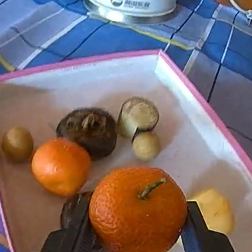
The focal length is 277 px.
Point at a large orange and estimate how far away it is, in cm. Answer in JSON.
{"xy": [137, 212], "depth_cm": 9.8}
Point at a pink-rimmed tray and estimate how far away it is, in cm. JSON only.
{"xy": [246, 168], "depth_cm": 21.8}
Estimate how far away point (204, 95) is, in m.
0.304
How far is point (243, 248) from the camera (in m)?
0.196
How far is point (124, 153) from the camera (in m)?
0.236
